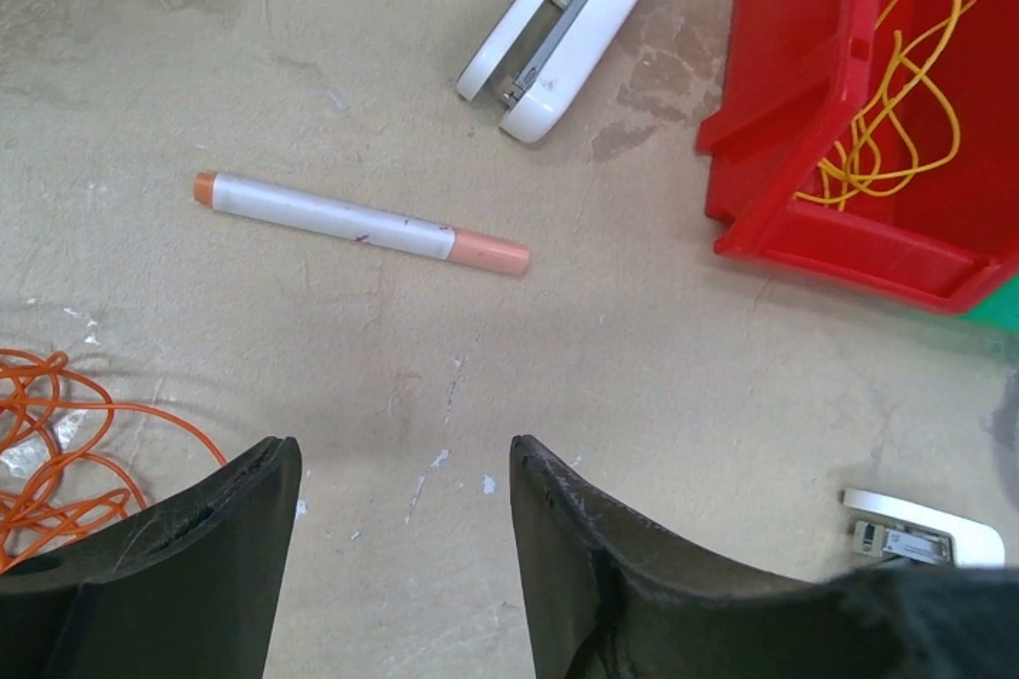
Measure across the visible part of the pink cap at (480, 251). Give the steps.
True span ≈ 2.9 cm
Edges: (454, 245), (527, 262)
Span in the image = √((527 − 454)² + (262 − 245)²) = 75 px
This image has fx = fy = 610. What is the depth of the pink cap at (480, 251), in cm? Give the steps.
Depth = focal length × true span / span in the image = 610 × 2.9 / 75 = 23.6 cm
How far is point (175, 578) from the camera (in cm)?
7.6
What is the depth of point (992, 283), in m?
0.24
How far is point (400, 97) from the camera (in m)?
0.24
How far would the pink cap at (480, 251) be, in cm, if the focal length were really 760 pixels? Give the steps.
Depth = focal length × true span / span in the image = 760 × 2.9 / 75 = 29.4 cm
